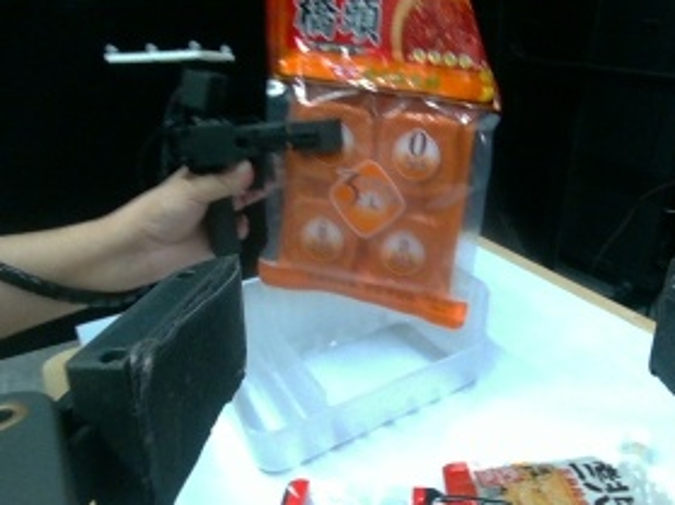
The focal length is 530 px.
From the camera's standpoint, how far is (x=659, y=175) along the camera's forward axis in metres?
1.44

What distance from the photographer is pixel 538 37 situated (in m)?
1.50

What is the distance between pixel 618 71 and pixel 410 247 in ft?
3.54

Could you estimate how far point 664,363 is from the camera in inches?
3.31

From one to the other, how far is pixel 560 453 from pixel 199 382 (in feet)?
1.29

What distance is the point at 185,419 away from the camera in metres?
0.08

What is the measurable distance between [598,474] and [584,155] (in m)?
1.45

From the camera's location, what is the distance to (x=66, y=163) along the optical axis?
4.083 feet

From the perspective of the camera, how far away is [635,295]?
1.66 m

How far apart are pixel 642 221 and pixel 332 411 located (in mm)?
1494

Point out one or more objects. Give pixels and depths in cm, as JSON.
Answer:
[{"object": "bag", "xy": [381, 155], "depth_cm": 40.6}, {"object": "container", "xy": [284, 438], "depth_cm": 37.8}]

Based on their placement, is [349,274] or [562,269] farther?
[562,269]

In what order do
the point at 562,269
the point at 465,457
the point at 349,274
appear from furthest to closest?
1. the point at 562,269
2. the point at 349,274
3. the point at 465,457

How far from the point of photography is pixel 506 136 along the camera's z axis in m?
1.64

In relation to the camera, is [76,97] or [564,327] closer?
[564,327]

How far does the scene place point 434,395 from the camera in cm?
44.8

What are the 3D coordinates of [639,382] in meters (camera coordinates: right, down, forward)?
(0.280, 0.121, 0.456)

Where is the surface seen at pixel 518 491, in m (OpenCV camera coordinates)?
(0.124, 0.164, 0.343)
